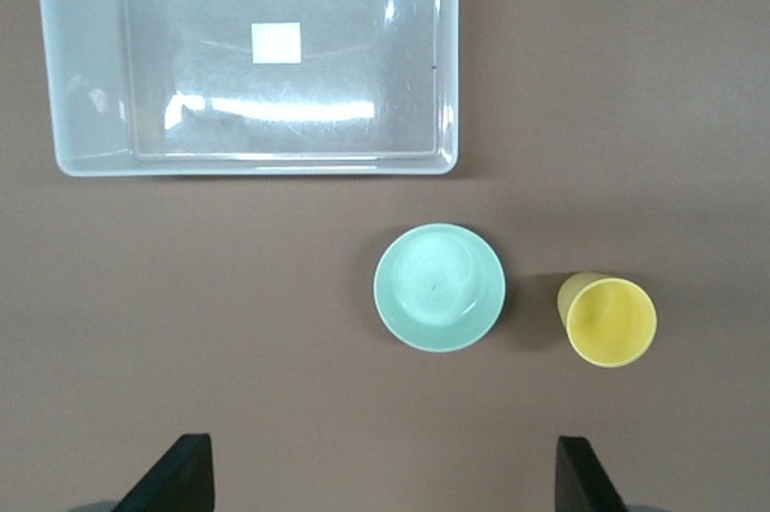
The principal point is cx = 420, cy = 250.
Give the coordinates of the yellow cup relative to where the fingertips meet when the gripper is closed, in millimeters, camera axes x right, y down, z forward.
(186, 2, 374)

